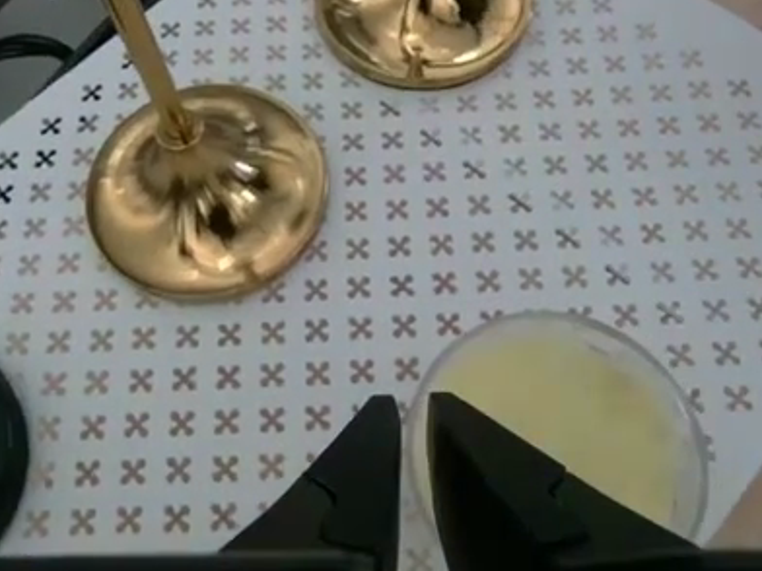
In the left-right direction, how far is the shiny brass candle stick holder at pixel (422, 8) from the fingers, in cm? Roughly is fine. 1 cm to the right
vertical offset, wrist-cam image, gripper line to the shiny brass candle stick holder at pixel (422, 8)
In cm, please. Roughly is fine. 7 cm up
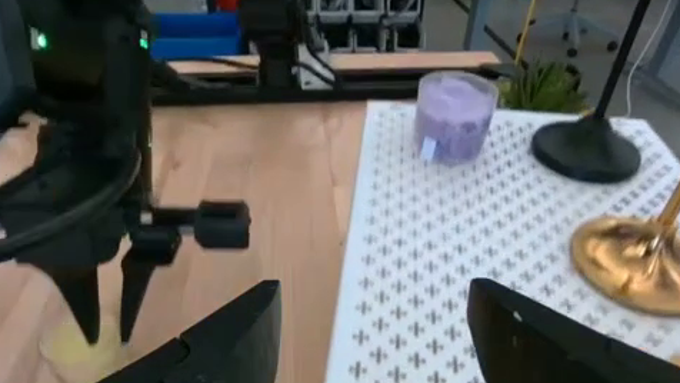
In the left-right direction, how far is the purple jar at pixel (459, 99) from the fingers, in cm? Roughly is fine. 7 cm to the right
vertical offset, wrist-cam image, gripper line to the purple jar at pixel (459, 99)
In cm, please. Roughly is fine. 2 cm up
